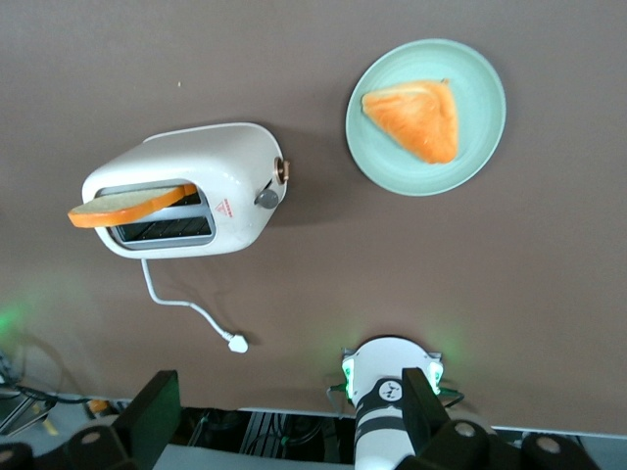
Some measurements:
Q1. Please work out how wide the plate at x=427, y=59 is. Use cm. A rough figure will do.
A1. 20

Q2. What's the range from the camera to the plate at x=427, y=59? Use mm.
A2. 468

